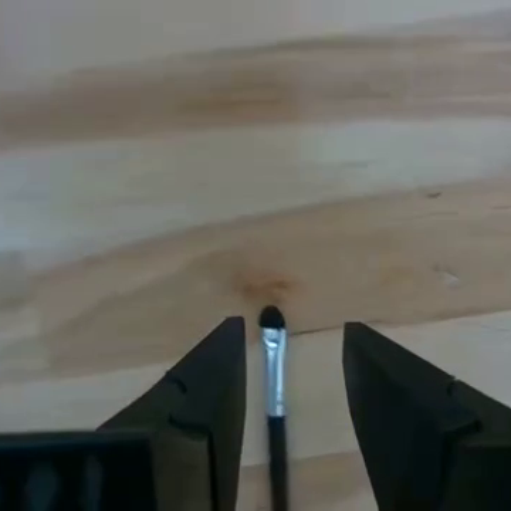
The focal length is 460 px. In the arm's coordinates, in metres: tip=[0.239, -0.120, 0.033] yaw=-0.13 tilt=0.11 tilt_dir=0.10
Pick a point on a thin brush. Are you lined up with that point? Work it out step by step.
Thin brush: at (271, 321)
Going straight down, the gripper lands at: (281, 291)
Gap right in the picture ≈ -0.003 m
Gap up in the picture ≈ -0.009 m
Picture right, in the arm's axes = (cos(yaw), sin(yaw)) = (cos(-0.13), sin(-0.13)) = (0.992, -0.130)
Picture up, in the arm's axes = (-sin(yaw), cos(yaw)) = (0.130, 0.992)
Move = gap right × picture right + gap up × picture up = -0.003 × (0.992, -0.130) + (-0.009) × (0.130, 0.992) = (-0.004, -0.009) m
Target = tip + move = (0.239, -0.120) + (-0.004, -0.009) = (0.235, -0.129) m
Distance to move = √((-0.004)² + (-0.009)²) = 0.010 m
Lined up (within 0.02 m)? 0.010 < 0.02, so yes
